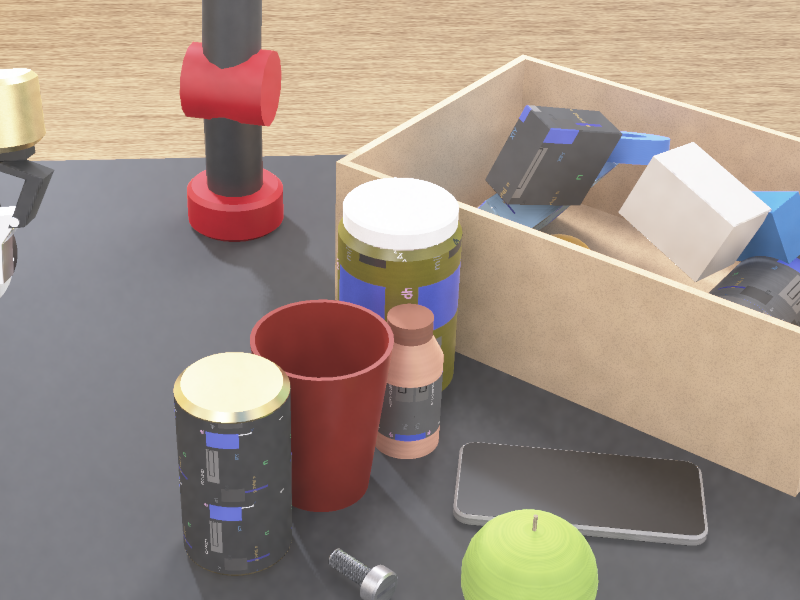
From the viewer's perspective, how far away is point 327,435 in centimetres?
85.7

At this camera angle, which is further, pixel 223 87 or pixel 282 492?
pixel 223 87

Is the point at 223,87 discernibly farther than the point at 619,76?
No

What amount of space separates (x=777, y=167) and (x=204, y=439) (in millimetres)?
551

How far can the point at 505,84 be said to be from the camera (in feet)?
3.945

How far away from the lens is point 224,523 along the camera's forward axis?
2.697 feet

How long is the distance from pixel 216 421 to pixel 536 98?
55.0cm

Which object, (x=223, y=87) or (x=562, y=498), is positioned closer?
(x=562, y=498)

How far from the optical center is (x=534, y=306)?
990mm

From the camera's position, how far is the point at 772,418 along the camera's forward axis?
0.911 meters

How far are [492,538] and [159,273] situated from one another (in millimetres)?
449

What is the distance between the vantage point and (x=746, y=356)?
2.960 feet

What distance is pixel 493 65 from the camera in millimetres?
3042

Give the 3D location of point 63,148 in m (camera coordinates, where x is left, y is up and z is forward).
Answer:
(0.627, 0.282, 2.653)

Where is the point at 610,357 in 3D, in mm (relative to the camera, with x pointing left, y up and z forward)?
(-143, -39, 969)

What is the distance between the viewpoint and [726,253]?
99.8 cm

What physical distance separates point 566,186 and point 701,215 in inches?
4.76
